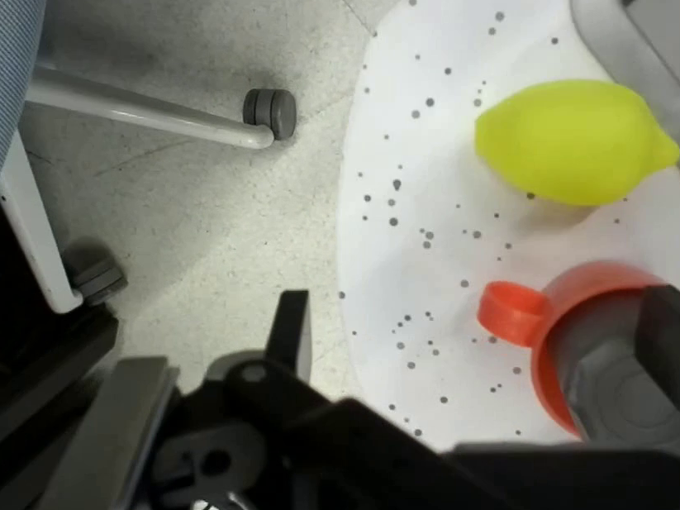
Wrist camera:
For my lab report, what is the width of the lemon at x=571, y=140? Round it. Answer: ~0.04 m
